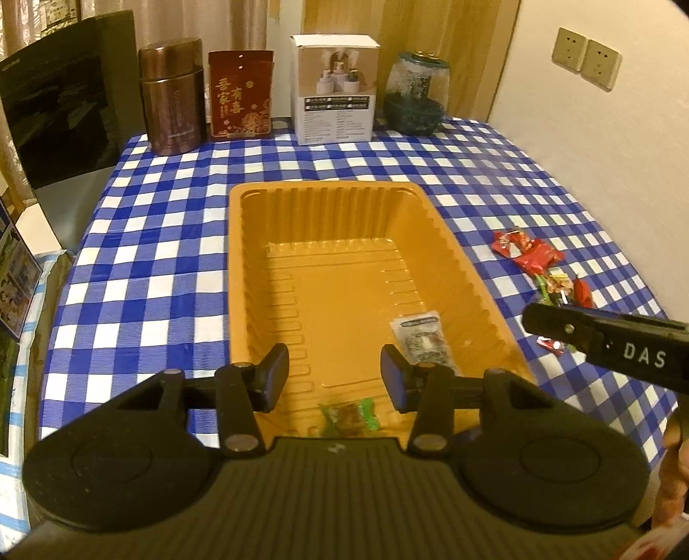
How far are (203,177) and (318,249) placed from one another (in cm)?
22.8

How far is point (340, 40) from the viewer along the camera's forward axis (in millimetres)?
424

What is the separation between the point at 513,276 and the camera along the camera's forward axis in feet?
1.190

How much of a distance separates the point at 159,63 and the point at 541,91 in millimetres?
772

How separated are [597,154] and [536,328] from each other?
567 millimetres

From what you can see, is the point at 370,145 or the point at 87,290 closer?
the point at 87,290

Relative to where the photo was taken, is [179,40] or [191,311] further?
[179,40]

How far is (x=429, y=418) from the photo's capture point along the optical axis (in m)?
0.069

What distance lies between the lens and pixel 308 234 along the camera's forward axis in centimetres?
36.3

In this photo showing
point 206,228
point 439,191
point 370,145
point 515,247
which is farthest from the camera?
point 370,145

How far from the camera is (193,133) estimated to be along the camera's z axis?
47.7 centimetres

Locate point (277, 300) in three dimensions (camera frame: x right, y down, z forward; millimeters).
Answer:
(-57, 27, 311)

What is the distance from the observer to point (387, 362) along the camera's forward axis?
12.7 centimetres

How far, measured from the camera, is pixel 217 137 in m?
0.509

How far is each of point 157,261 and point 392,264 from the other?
268 mm

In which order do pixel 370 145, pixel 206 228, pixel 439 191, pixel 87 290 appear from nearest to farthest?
pixel 87 290 < pixel 206 228 < pixel 439 191 < pixel 370 145

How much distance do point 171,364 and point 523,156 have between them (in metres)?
0.780

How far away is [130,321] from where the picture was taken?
0.885ft

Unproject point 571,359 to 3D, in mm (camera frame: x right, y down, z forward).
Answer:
(268, 98, 284)

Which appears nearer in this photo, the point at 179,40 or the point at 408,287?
the point at 408,287

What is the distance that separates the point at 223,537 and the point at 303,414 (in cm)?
21.8

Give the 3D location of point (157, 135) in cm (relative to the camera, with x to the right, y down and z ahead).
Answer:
(-30.2, -23.3, 44.9)

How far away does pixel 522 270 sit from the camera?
370mm
